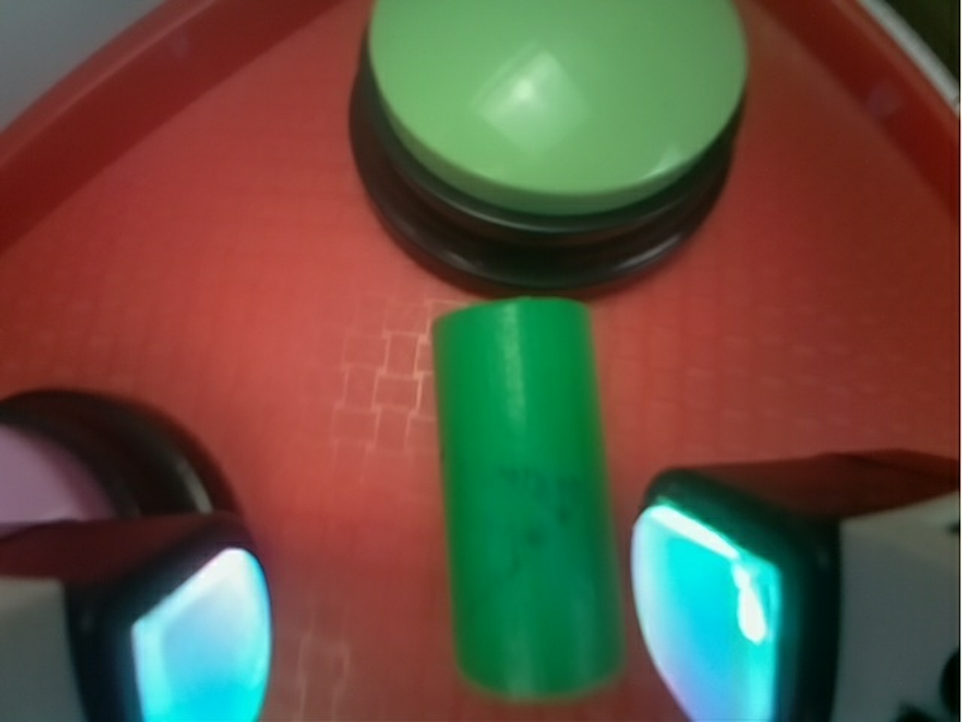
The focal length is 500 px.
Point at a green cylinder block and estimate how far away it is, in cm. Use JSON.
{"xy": [529, 495], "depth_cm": 7.8}
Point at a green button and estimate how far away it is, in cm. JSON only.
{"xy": [558, 92], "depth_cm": 8.5}
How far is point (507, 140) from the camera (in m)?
0.085
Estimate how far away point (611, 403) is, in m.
0.111
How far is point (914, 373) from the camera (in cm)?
11.2
